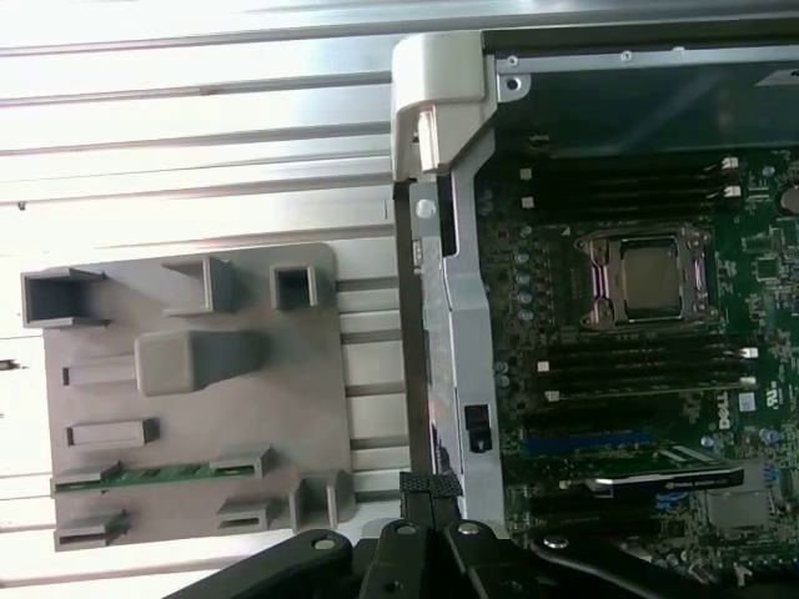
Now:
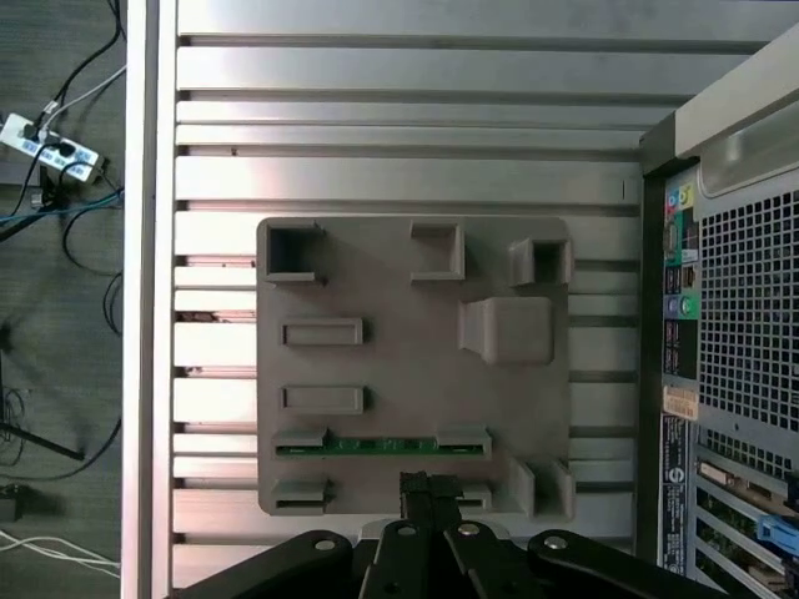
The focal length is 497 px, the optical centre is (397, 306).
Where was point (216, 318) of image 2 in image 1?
[16, 366]
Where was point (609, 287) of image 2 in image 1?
[381, 303]
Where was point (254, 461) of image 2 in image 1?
[51, 500]
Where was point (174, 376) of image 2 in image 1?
out of view
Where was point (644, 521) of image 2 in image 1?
hidden
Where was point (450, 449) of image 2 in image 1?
[223, 472]
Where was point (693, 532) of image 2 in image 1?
hidden
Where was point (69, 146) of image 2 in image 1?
out of view
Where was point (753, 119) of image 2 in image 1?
[402, 148]
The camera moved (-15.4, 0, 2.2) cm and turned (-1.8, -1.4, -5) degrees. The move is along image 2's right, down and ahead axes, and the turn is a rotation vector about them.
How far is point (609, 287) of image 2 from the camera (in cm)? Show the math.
Match in image 1: (381, 303)
Lens distortion: small
With the camera's turn undone = (381, 303) rotated by (1.8, 1.4, 5) degrees = (394, 287)
Disparity in x = 394 − 609 = -215 px
Pixels from centre = 394 − 397 = -3 px
Depth = (focal length × move right − pixels from centre × move ahead) / disparity = (497 × (-15.4) − (-3) × 2.2) / (-215) = (-7653.8 − (-6.6)) / (-215) = -7647.2 / (-215) = 35.6 cm
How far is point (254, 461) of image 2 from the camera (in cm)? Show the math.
Match in image 1: (51, 500)
Lens distortion: small
With the camera's turn undone = (51, 500) rotated by (1.8, 1.4, 5) degrees = (58, 450)
Disparity in x = 58 − 254 = -196 px
Pixels from centre = 58 − 397 = -339 px
Depth = (focal length × move right − pixels from centre × move ahead) / disparity = (497 × (-15.4) − (-339) × 2.2) / (-196) = (-7653.8 − (-745.8)) / (-196) = -6908 / (-196) = 35.2 cm
